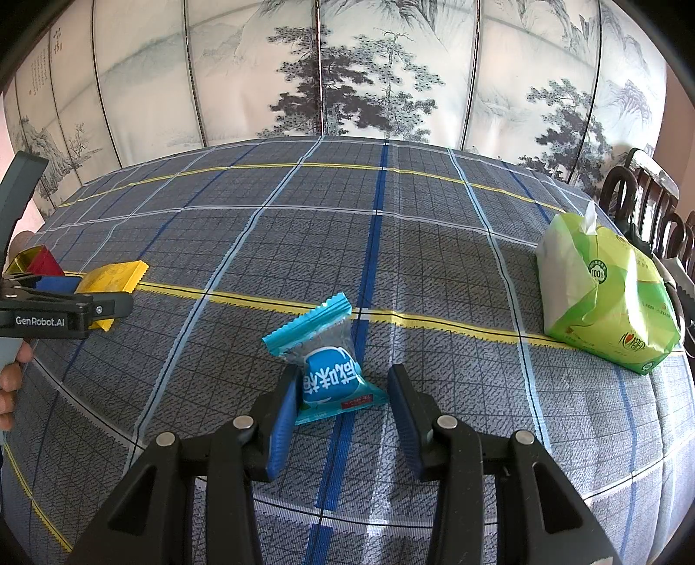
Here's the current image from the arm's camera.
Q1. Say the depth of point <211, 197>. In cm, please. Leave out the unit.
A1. 25.3

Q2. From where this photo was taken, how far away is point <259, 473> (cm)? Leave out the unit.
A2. 6.0

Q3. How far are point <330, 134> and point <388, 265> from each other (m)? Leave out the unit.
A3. 0.782

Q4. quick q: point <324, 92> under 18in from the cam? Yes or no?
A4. No

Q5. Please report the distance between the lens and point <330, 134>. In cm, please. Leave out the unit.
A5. 75.6

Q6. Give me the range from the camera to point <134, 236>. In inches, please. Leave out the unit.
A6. 8.5

